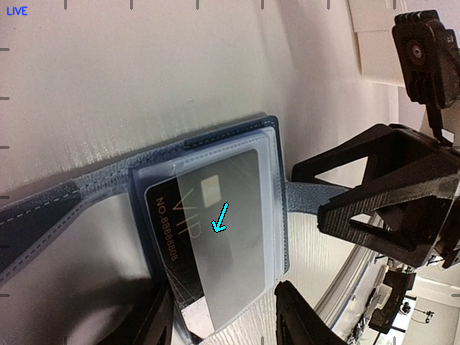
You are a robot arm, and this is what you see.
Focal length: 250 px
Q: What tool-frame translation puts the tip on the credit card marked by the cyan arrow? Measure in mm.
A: Left by 3 millimetres; up by 20 millimetres; forward by 19 millimetres.
